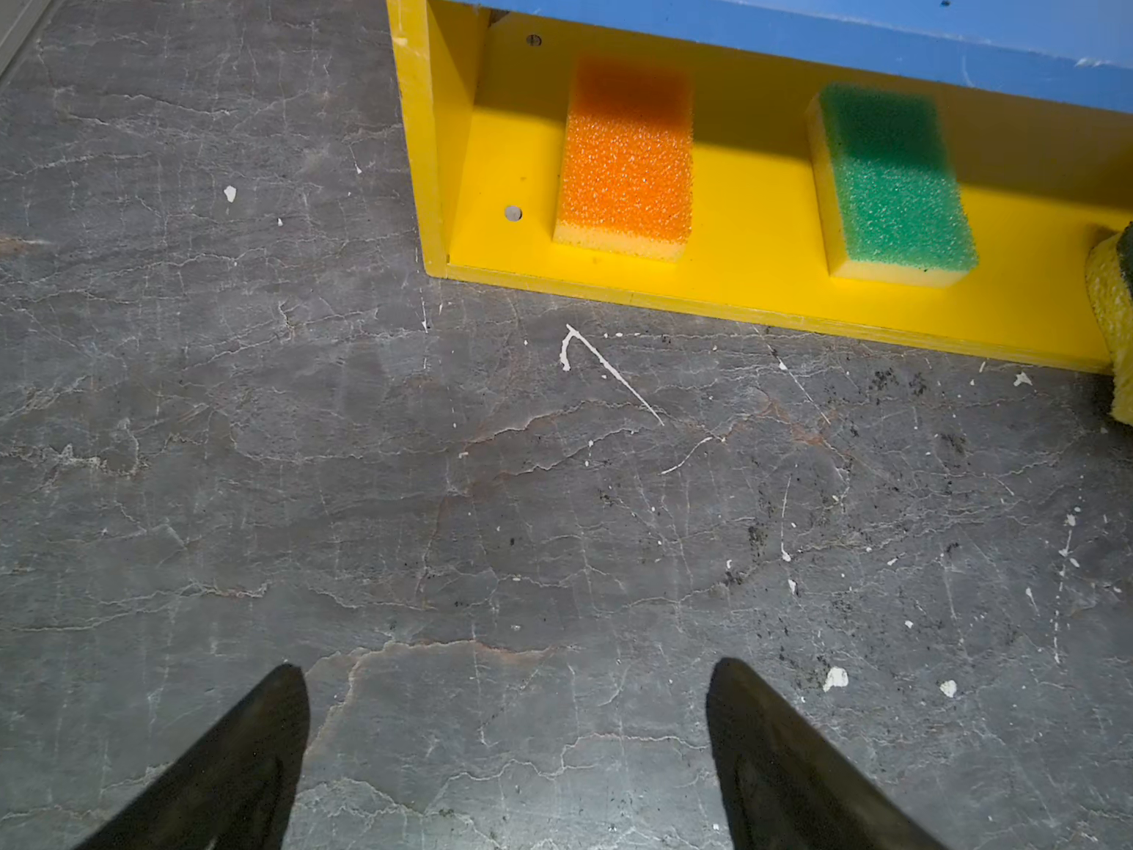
Operator: If a cloth is pulled across the picture starting from the left edge, which gets covered first: the bright green sponge at pixel 885,178 or the orange sponge at pixel 625,172?
Robot: The orange sponge
Operator: Suppose I rotate this shot 90° clockwise to make it portrait. Will the orange sponge at pixel 625,172 sit lower or higher in the frame than the bright green sponge at pixel 885,178?
Robot: Higher
